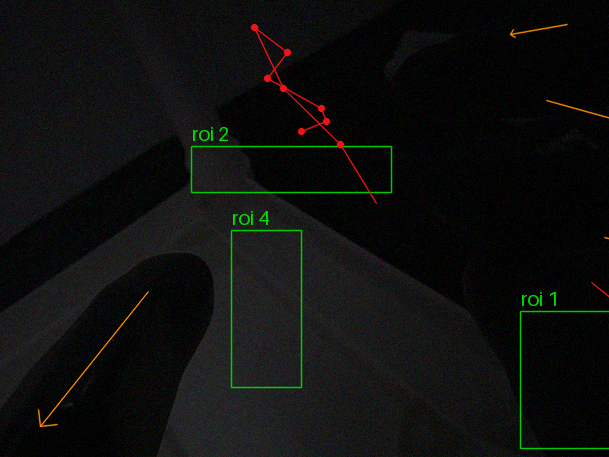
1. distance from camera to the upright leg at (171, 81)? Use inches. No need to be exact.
14 in.
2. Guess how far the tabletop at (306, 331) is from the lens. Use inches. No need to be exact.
12 in.
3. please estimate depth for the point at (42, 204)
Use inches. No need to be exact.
22 in.
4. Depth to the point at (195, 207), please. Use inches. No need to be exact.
15 in.
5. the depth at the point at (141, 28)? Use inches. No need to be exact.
13 in.
